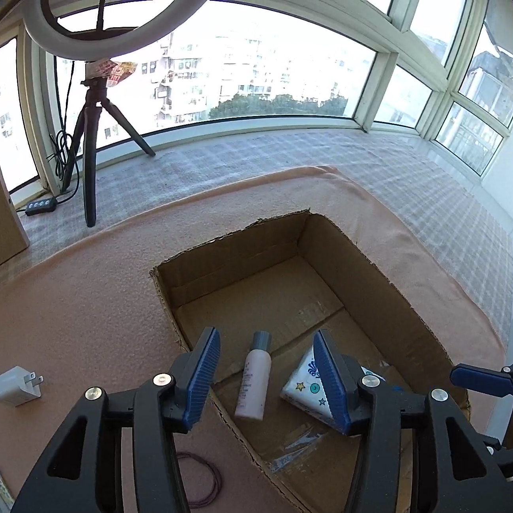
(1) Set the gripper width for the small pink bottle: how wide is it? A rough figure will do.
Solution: ~2 centimetres
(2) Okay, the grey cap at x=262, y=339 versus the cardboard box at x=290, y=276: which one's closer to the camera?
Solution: The grey cap
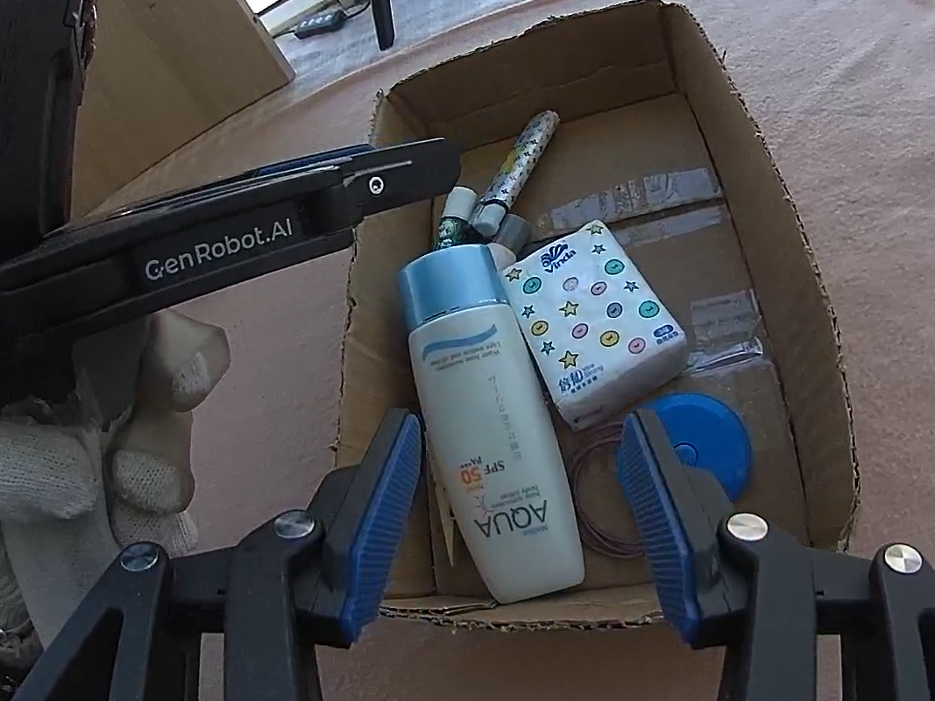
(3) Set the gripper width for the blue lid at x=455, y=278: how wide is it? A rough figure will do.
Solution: ~3 centimetres
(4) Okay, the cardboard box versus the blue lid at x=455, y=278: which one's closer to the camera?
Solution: The blue lid
